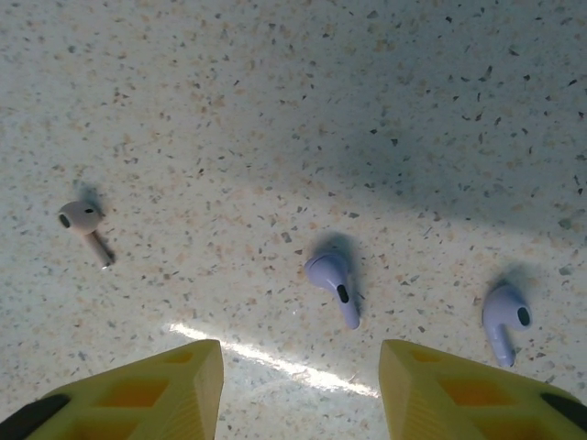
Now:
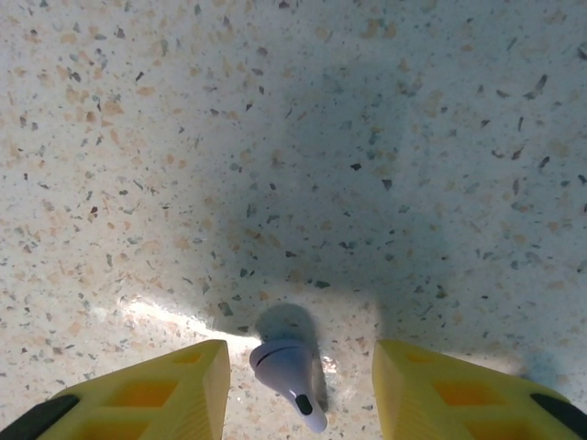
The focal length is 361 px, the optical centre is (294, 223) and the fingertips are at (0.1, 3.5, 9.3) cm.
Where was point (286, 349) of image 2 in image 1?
[329, 256]
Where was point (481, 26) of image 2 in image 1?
[446, 39]
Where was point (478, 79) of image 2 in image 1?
[448, 71]
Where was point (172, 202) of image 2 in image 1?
[253, 162]
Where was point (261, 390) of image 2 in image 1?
[312, 300]
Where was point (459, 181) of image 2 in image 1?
[442, 137]
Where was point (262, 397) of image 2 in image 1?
[312, 307]
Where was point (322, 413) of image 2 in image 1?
[356, 313]
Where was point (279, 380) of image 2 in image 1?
[325, 276]
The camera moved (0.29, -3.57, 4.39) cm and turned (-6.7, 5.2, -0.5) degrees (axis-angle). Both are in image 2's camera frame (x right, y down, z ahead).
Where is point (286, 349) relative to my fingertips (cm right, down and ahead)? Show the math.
Match in image 1: (329, 256)
Lens distortion: small
Corrected for the turn = (329, 256) rotated by (6.7, -5.2, 0.5) degrees = (296, 214)
Shift in y = 214 - 349 = -135 px
Pixels from centre = 214 - 223 = -9 px
Depth = (focal length * move down - pixels from centre * move ahead) / shift = (361 * (-3.57) - (-9) * 4.39) / (-135) = (-1288.77 - (-39.51)) / (-135) = -1249.26 / (-135) = 9.3 cm
Right of the camera = (x - centre x) * depth / focal length = (286 - 294) * 9.3 / 361 = -0.2 cm
Down from the camera = (y - centre y) * depth / focal length = (349 - 223) * 9.3 / 361 = 3.2 cm
From the fingertips = (right, down, depth) - fingertips = (-0.2, 3.2, 9.3) - (0.1, 3.5, 9.3) = (-0.3, -0.3, 0.0) cm
If I closed now, would that point be between the fingertips? yes
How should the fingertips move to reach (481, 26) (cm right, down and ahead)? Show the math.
Match in image 1: (446, 39)
Lens distortion: small
Corrected for the turn = (446, 39) rotated by (6.7, -5.2, 0.5) degrees = (419, -9)
Shift in x = 419 - 481 = -62 px
Pixels from centre = 419 - 294 = 125 px
Depth = (focal length * move right - pixels from centre * move ahead) / shift = (361 * 0.29 - 125 * 4.39) / (-62) = (104.69 - 548.75) / (-62) = -444.06 / (-62) = 7.2 cm
Right of the camera = (x - centre x) * depth / focal length = (481 - 294) * 7.2 / 361 = 3.7 cm
Down from the camera = (y - centre y) * depth / focal length = (26 - 223) * 7.2 / 361 = -3.9 cm
From the fingertips = (right, down, depth) - fingertips = (3.7, -3.9, 7.2) - (0.1, 3.5, 9.3) = (3.6, -7.4, -2.1) cm
If I closed now, would that point be between the fingertips? no
